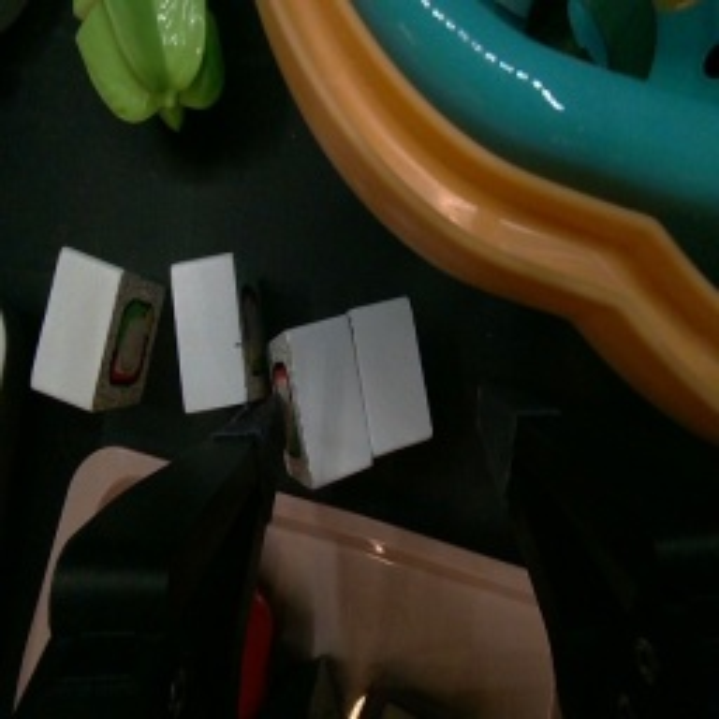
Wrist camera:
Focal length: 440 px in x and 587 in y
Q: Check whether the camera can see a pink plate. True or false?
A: true
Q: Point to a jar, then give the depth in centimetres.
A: I can't see the jar here.
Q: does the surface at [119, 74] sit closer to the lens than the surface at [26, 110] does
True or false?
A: true
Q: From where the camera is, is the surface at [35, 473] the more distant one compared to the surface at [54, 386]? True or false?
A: true
